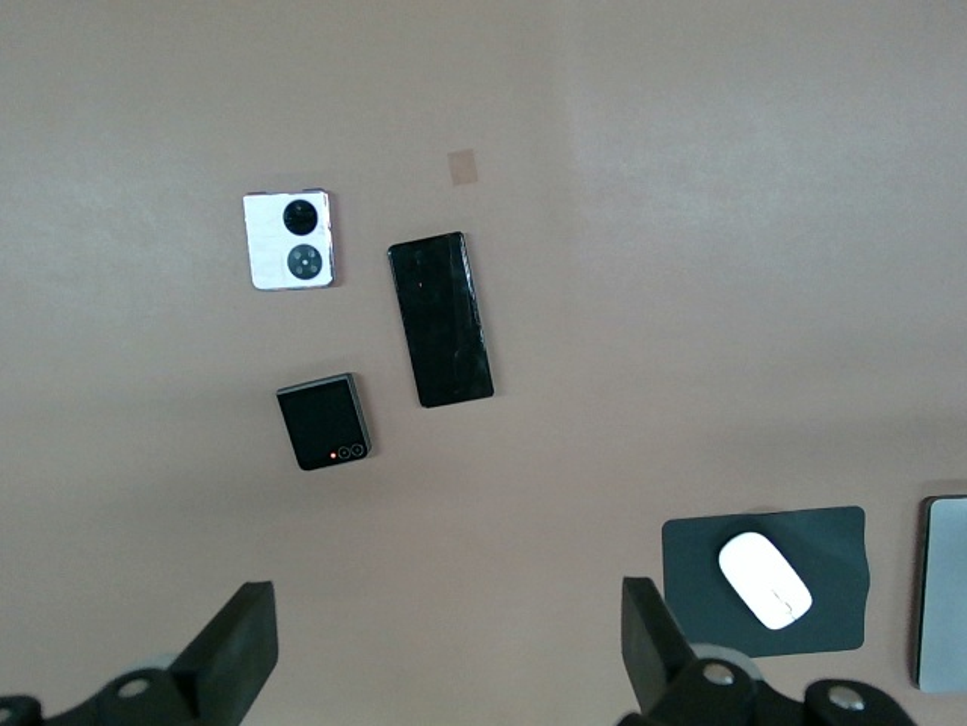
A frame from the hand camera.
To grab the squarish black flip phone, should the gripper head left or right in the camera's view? left
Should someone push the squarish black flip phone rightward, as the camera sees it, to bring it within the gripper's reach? yes
